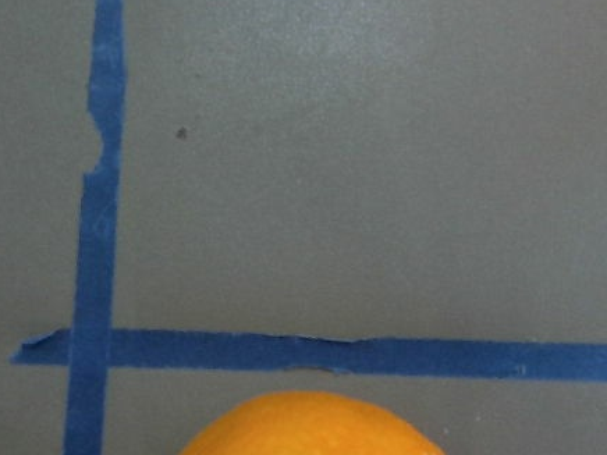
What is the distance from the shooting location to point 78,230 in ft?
0.531

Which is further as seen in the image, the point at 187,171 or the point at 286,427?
the point at 187,171

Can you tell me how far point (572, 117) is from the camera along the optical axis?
0.182 m

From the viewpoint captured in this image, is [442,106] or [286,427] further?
[442,106]

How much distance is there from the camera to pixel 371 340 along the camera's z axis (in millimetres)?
168

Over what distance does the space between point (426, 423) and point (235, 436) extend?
62 millimetres

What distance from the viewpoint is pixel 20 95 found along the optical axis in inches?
6.46

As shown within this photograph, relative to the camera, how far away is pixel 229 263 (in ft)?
0.544

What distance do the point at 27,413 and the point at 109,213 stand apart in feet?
0.178

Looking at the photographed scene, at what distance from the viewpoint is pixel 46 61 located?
166mm

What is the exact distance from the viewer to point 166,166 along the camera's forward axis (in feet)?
0.547

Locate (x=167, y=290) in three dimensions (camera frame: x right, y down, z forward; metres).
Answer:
(-0.035, 0.016, 0.163)

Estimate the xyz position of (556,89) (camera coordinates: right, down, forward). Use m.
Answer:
(0.069, -0.038, 0.183)

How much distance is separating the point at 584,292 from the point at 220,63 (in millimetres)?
115

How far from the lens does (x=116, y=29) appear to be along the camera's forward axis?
16.9cm

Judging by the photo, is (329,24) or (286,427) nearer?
(286,427)

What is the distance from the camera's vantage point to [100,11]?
169 mm

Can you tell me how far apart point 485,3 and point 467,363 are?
0.099m

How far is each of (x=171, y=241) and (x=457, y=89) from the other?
0.088 meters

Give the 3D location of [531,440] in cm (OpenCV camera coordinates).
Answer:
(5.8, 5.5, 17.1)
